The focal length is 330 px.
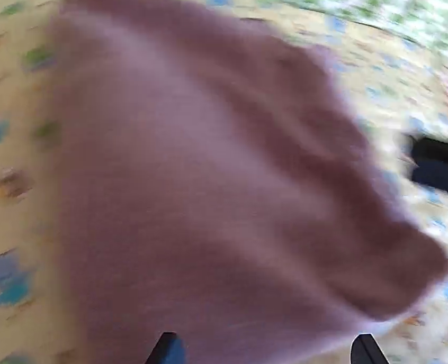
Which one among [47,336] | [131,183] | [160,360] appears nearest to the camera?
[160,360]

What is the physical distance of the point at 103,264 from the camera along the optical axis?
13.3cm

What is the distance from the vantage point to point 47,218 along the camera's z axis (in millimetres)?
142

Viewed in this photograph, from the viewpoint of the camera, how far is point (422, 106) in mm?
439

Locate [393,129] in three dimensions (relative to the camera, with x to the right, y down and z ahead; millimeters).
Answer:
(198, -71, 353)

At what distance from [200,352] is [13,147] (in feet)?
0.498

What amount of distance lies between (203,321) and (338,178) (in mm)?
129

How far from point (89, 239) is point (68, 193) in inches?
1.09

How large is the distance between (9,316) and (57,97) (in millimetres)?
127

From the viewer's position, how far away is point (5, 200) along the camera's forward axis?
0.469 feet

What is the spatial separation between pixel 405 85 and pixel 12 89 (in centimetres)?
50.8

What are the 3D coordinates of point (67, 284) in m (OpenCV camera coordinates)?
(-0.071, 0.041, 0.128)

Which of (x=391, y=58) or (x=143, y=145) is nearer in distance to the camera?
(x=143, y=145)

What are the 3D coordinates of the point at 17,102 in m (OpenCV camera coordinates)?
(-0.137, -0.060, 0.181)

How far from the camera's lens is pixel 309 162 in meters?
0.207

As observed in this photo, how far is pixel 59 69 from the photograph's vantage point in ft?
0.642

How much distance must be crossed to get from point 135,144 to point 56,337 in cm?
9.8

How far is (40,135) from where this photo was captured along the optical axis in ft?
0.549

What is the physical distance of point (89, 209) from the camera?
0.469ft

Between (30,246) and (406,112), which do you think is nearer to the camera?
(30,246)

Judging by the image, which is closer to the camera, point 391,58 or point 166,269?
point 166,269

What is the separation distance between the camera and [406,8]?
1.529 feet

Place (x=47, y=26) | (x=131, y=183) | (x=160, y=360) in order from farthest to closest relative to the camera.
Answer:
1. (x=47, y=26)
2. (x=131, y=183)
3. (x=160, y=360)
